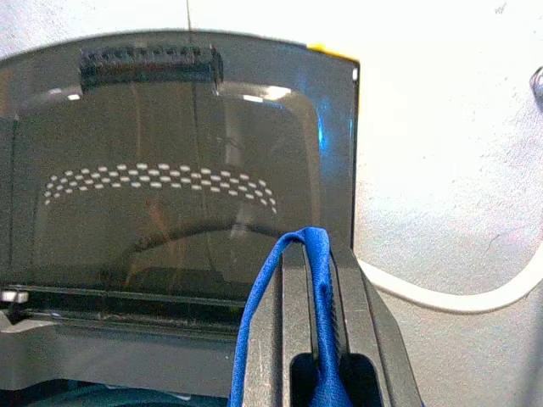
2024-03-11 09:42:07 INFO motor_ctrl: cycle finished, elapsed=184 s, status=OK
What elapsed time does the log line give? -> 184 s
Report the depth value at the cloth at x=319, y=261. -> Roughly 8.8 cm from the viewpoint.
What's the distance to the spot at pixel x=163, y=184 from the camera position? -> I'd say 37.5 cm.
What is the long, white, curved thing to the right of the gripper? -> It is a white hose or pipe.
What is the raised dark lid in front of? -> A white wall
If I'm looking through this camera, how far away is the spot at pixel x=210, y=325? -> 35.2 cm from the camera.
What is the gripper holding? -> A blue piece of fabric
